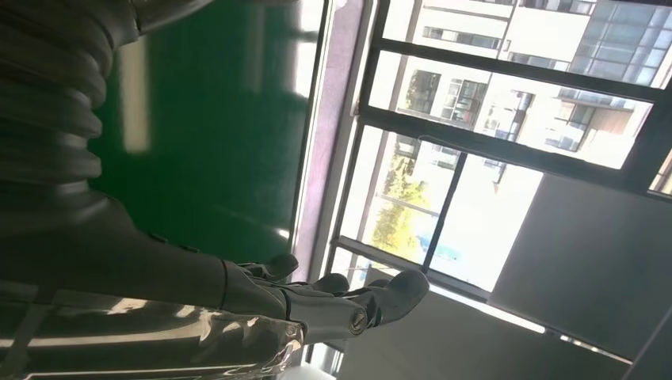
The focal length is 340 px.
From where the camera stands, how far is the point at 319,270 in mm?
3341

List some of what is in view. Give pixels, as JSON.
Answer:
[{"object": "belt", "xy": [214, 119]}]
